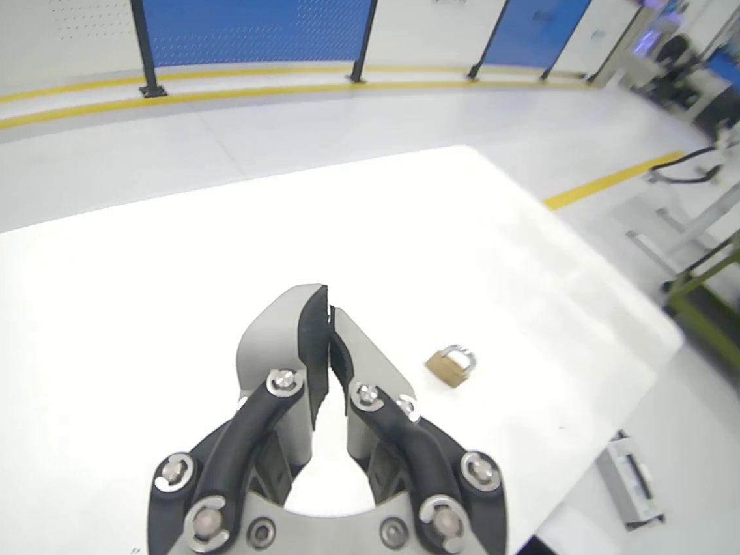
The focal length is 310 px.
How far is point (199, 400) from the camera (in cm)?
30.5
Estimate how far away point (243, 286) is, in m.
0.390
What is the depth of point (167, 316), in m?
0.346
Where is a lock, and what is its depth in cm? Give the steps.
Position in the image: (451, 365)
Endpoints: (440, 350), (467, 378)
Size in the image = sqrt((467 - 440)^2 + (378 - 350)^2) = 39 px
True size: about 4.3 cm
Depth = focal length * true size / size in the image = 310 * 4.3 / 39 = 34.2 cm
